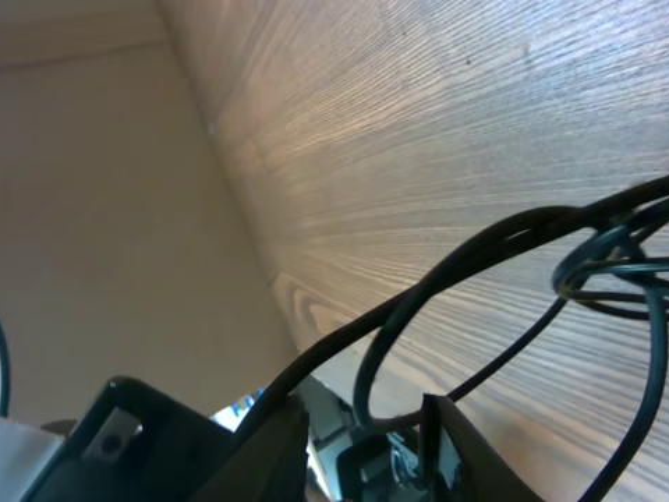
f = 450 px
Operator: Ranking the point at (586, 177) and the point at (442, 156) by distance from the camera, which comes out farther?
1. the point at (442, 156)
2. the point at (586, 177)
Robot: 1
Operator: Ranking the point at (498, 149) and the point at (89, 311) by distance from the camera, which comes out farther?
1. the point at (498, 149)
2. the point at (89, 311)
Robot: 2
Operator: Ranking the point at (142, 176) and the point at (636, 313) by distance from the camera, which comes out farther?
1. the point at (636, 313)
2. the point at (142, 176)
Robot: 2
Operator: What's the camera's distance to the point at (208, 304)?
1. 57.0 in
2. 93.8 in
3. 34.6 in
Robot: 3
